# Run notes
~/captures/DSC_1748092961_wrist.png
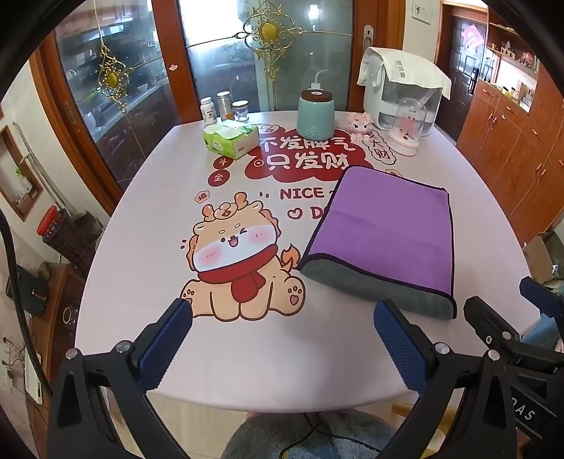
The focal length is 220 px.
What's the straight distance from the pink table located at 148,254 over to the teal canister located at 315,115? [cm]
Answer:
It comes to 53.1 centimetres.
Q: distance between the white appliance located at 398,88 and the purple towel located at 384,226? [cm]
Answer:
I'd say 49.4 centimetres.
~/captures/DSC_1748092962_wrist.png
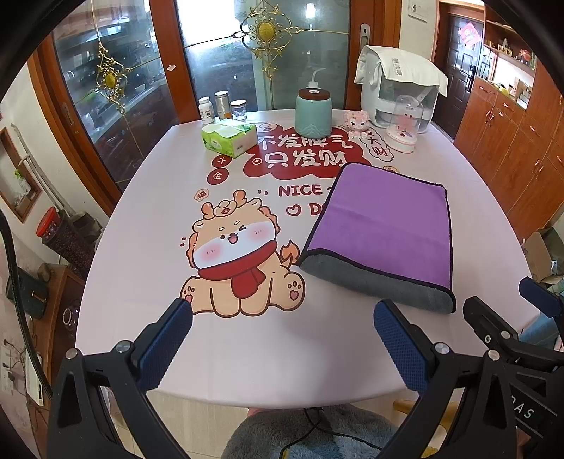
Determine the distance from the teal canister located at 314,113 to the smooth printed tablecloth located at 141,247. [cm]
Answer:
Close to 54.2 centimetres.
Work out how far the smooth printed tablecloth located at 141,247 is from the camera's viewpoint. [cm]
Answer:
I'd estimate 39.8 centimetres.
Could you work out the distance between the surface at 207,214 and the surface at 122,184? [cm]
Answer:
Around 105.0 centimetres, point to point.
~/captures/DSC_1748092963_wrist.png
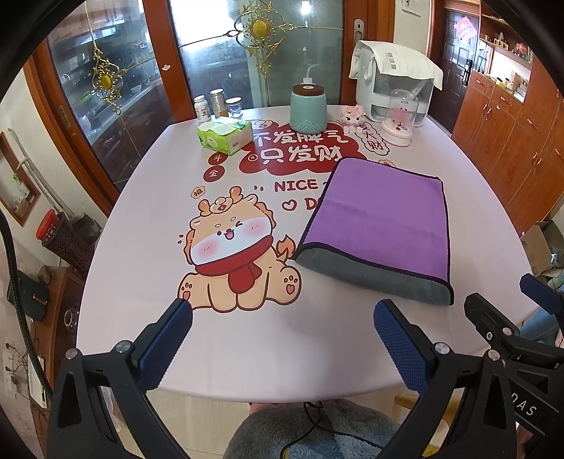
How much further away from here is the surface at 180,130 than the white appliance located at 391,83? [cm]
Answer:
Approximately 19.1 centimetres.
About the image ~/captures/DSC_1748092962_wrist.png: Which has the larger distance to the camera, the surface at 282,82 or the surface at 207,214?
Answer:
That would be the surface at 282,82.
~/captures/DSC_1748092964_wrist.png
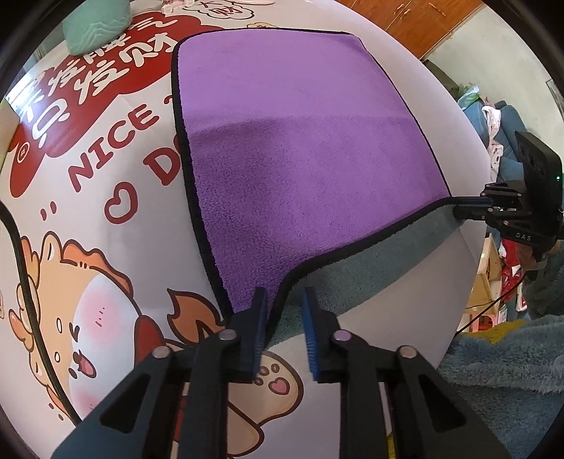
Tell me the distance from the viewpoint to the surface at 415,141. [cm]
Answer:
It's about 21.4 centimetres away.
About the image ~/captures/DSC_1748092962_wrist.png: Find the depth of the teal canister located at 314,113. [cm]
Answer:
About 51.4 centimetres from the camera.
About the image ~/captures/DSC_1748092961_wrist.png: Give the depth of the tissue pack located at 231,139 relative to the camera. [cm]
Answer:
Depth: 49.7 centimetres.
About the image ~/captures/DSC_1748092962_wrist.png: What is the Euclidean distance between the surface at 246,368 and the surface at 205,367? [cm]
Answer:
The distance is about 6.4 centimetres.
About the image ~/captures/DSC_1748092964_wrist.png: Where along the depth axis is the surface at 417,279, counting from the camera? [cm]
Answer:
Estimated at 18.1 centimetres.
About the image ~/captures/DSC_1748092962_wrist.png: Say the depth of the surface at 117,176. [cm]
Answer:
That's 99.8 centimetres.
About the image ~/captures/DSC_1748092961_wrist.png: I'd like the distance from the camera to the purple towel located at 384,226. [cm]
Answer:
I'd estimate 39.2 centimetres.
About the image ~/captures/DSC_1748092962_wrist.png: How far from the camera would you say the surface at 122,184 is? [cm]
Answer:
Estimated at 103.8 centimetres.
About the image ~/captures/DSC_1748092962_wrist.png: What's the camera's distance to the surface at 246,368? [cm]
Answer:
Roughly 26.9 centimetres.
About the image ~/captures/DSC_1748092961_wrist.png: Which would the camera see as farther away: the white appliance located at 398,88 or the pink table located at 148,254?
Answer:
The white appliance, it's more distant.
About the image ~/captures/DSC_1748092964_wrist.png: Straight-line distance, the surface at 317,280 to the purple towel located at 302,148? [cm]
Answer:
Roughly 10.2 centimetres.
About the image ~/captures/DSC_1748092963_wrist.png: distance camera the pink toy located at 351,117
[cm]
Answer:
Roughly 54.5 centimetres from the viewpoint.
